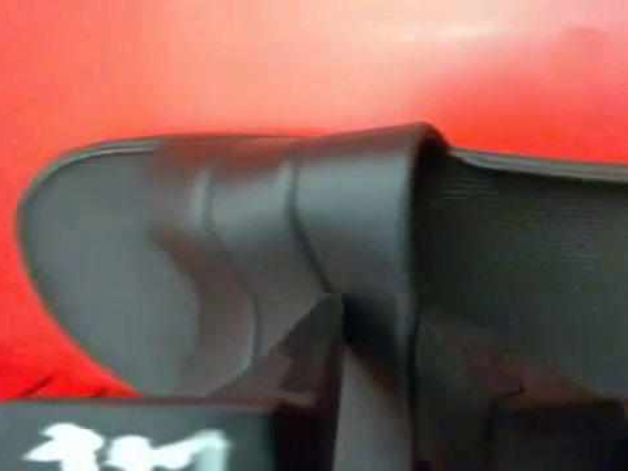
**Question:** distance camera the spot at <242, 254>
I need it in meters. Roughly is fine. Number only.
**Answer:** 0.11

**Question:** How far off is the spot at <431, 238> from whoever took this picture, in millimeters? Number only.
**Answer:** 119

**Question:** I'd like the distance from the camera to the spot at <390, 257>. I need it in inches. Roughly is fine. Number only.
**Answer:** 4

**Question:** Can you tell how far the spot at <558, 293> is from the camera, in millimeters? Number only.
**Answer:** 115

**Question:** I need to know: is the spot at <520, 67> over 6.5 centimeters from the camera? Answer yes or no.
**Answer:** Yes

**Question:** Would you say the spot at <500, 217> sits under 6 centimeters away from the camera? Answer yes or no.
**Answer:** No

